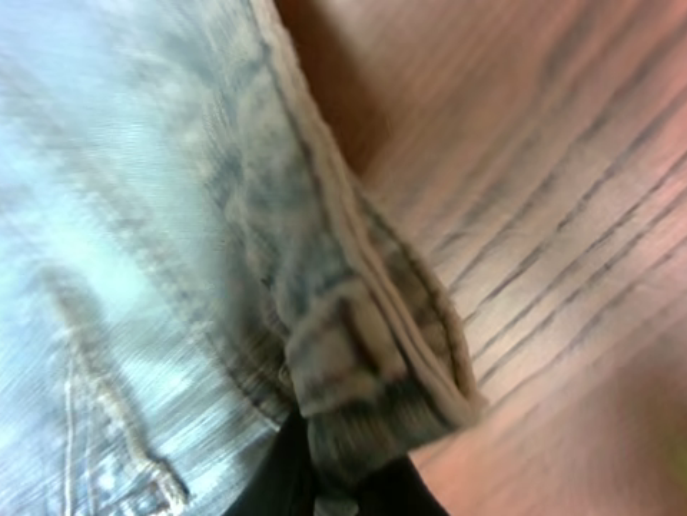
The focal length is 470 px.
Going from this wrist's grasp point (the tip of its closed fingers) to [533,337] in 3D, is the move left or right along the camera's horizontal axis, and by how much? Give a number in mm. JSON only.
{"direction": "right", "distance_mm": 64}

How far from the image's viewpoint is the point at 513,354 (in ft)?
0.517

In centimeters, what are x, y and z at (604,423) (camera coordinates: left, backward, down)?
(-9.2, -16.4, 5.8)

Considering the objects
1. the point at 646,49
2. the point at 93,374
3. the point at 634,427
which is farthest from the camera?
the point at 93,374

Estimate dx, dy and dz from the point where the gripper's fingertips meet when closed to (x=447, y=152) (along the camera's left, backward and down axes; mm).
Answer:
(-31, -37, -64)

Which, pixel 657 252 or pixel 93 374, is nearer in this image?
pixel 657 252

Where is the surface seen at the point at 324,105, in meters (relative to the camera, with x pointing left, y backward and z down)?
(0.005, -0.131, -0.043)

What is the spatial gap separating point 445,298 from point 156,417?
0.419 feet

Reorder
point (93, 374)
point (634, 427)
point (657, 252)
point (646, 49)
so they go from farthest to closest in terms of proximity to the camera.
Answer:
point (93, 374), point (634, 427), point (657, 252), point (646, 49)

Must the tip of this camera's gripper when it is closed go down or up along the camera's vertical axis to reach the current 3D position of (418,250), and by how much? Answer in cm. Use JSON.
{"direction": "up", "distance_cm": 3.7}

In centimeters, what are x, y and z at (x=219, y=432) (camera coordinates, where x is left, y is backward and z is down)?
(5.0, -18.8, 7.1)

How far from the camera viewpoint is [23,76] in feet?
0.453

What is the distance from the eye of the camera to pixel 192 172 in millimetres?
146

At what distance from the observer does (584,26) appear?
11.6cm

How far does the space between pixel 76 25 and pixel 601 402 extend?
20.5 centimetres

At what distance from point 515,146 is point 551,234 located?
0.029 m

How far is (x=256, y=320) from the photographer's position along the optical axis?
164 mm

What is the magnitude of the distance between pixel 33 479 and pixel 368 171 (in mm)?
207

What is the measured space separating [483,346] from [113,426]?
0.154 m

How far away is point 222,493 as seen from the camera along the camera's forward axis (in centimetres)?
19.8

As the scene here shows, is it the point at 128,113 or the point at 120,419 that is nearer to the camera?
the point at 128,113

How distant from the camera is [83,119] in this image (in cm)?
14.3

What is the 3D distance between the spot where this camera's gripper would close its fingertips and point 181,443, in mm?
125

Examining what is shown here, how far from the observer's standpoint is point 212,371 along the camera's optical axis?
17.6cm

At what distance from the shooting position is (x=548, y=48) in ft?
0.390

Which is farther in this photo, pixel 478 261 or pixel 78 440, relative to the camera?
pixel 78 440

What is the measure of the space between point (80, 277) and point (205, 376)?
0.192ft
